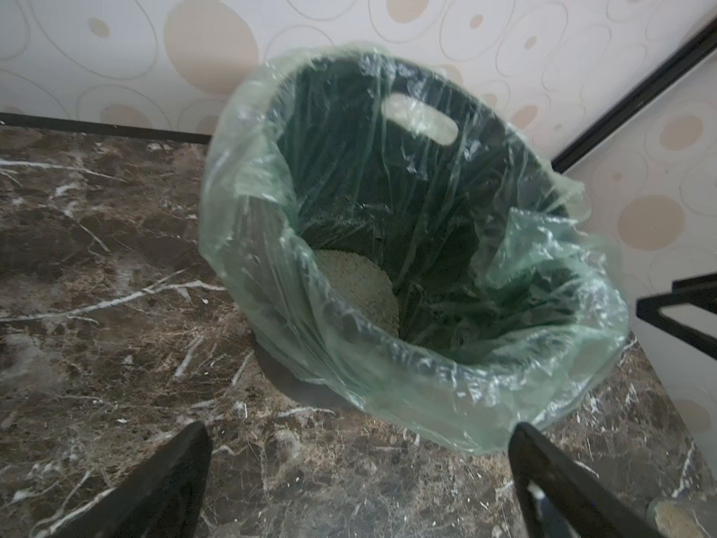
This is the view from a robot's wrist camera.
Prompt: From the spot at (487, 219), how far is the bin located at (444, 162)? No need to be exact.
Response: roughly 6cm

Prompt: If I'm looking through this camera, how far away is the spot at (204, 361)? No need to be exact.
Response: roughly 31cm

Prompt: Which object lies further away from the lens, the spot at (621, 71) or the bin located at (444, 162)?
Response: the spot at (621, 71)

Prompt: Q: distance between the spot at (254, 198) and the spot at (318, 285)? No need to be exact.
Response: roughly 4cm

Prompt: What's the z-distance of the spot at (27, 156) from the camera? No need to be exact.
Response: roughly 33cm

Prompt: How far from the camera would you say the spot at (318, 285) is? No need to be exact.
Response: roughly 11cm

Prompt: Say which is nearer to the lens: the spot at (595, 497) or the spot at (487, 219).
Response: the spot at (595, 497)

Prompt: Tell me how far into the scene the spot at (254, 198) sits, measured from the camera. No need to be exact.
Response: roughly 12cm

